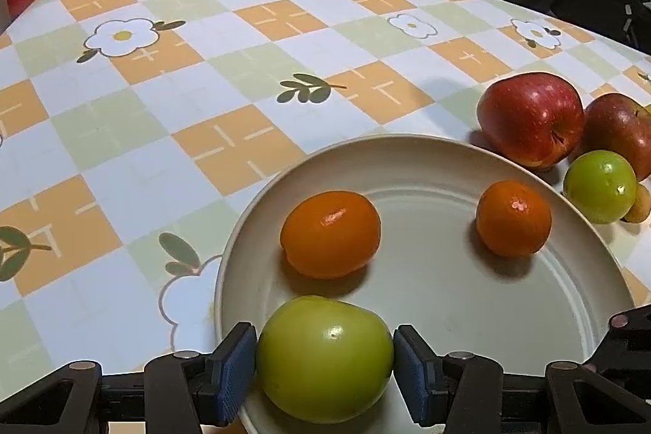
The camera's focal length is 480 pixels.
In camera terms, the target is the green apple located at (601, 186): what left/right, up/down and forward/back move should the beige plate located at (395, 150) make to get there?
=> 0.123 m to the right; 0.016 m down; 0.001 m back
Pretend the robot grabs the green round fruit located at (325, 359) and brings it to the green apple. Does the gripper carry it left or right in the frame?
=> right
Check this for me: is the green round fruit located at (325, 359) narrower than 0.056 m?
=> yes
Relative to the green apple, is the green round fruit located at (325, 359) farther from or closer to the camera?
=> closer
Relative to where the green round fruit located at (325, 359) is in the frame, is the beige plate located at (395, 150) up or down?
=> up
